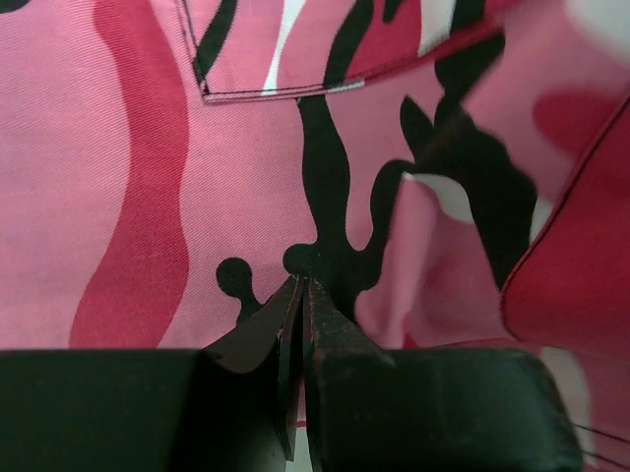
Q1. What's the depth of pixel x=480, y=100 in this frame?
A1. around 15.0 cm

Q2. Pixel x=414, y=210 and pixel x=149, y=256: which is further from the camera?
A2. pixel x=414, y=210

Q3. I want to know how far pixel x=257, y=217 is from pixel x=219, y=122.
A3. around 3.7 cm

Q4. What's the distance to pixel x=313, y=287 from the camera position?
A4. around 12.7 cm

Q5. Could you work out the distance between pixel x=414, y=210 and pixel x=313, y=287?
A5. around 5.3 cm

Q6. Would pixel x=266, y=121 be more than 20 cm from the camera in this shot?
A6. no

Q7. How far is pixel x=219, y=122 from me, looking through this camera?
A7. around 13.8 cm

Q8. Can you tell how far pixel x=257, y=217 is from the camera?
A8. around 13.9 cm

